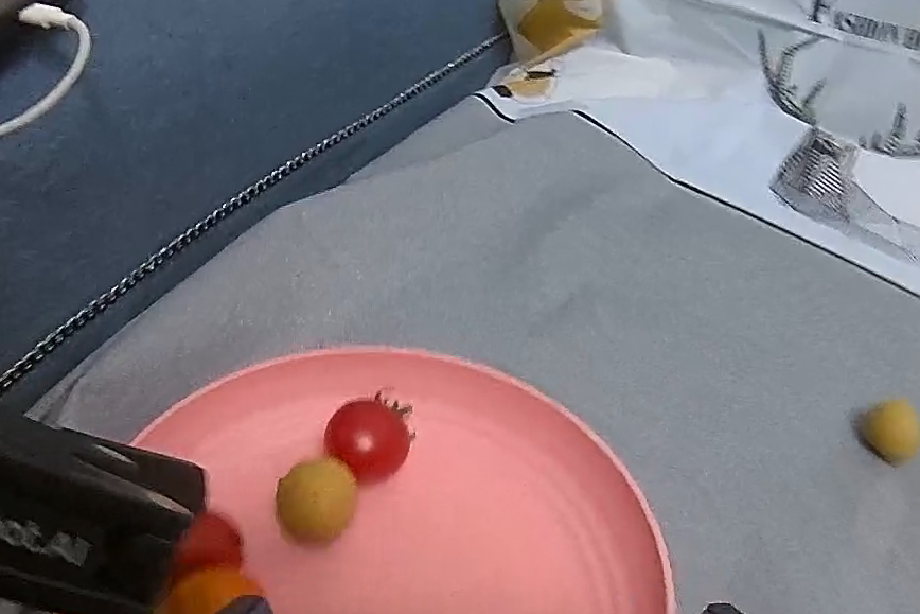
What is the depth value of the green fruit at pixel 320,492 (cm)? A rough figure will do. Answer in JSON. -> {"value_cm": 27}
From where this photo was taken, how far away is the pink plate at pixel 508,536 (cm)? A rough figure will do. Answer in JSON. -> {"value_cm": 28}
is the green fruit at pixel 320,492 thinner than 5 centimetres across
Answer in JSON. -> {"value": true}
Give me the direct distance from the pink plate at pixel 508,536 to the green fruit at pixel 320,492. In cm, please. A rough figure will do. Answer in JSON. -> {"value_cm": 7}
